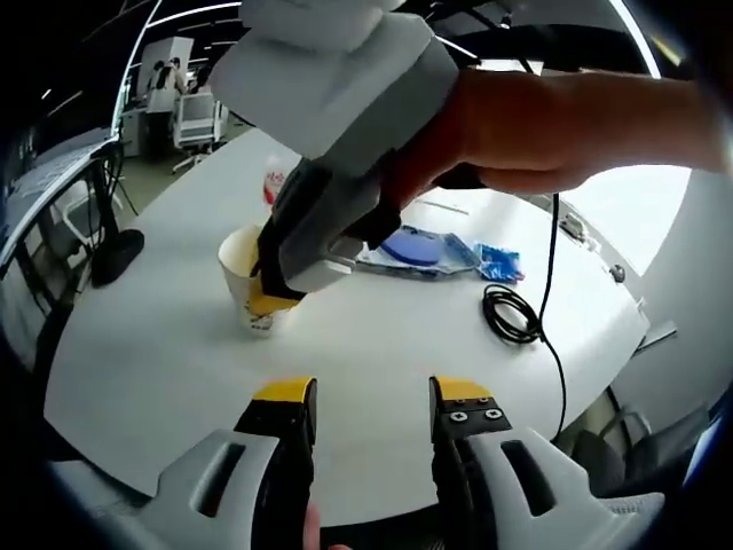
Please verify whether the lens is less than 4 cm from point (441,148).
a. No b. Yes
a
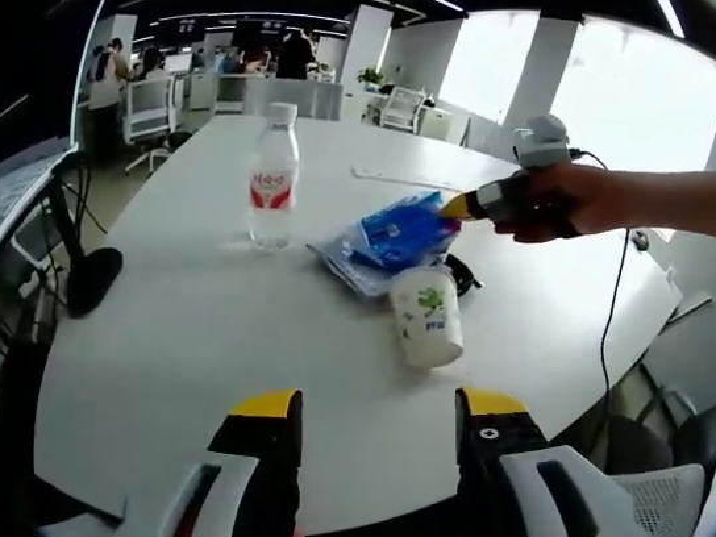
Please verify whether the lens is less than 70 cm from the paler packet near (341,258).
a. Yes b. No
a
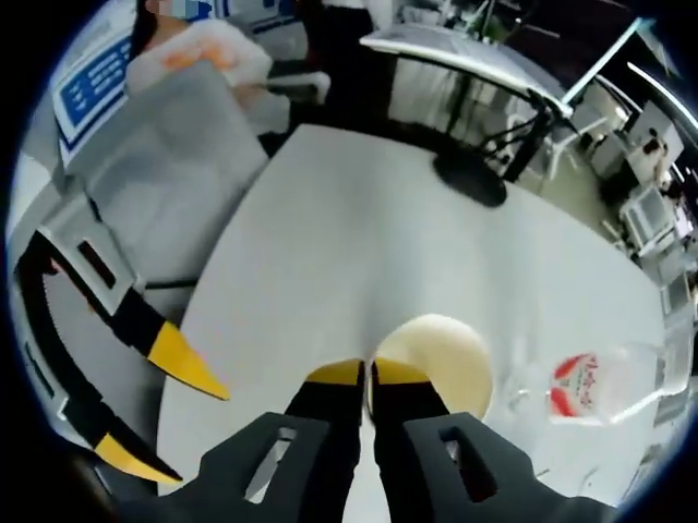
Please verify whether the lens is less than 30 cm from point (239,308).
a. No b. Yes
b
